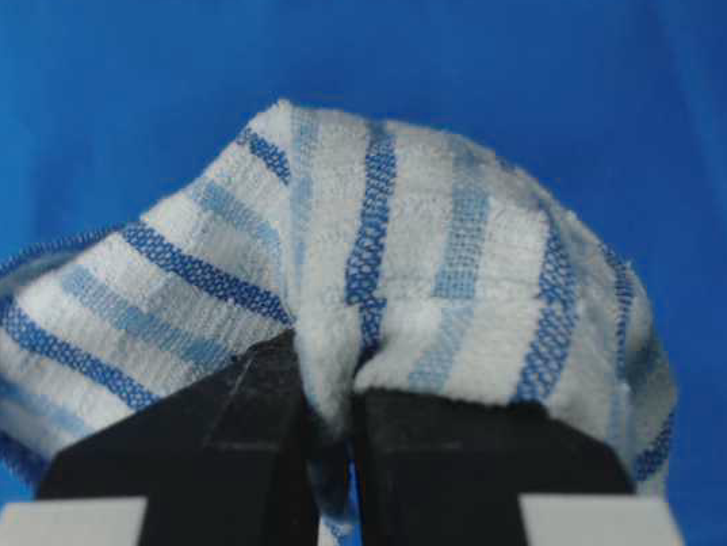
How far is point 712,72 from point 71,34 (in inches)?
9.95

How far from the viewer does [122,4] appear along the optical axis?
35.8cm

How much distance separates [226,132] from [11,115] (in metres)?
0.085

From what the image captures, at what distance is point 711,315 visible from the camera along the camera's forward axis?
0.310 metres

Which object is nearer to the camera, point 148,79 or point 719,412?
point 719,412

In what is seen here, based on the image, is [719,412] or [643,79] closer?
[719,412]

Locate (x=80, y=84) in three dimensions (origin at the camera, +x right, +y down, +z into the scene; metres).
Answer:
(-0.111, -0.074, 0.345)

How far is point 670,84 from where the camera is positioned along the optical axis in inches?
13.49

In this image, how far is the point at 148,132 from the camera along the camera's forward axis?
33.6 centimetres

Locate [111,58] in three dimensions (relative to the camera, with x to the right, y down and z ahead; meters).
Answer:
(-0.100, -0.085, 0.348)

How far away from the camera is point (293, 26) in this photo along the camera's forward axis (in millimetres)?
354

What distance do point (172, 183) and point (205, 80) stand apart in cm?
4.5

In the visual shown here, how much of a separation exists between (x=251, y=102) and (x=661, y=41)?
162 mm

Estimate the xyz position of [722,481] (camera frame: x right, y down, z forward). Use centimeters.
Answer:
(11.9, 6.9, 29.2)

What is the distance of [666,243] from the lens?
319 mm

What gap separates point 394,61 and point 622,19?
0.302 feet

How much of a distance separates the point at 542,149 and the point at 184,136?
0.135m

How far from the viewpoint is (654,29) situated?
13.86 inches

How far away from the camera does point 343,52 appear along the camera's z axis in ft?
1.145

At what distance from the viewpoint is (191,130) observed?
336 millimetres
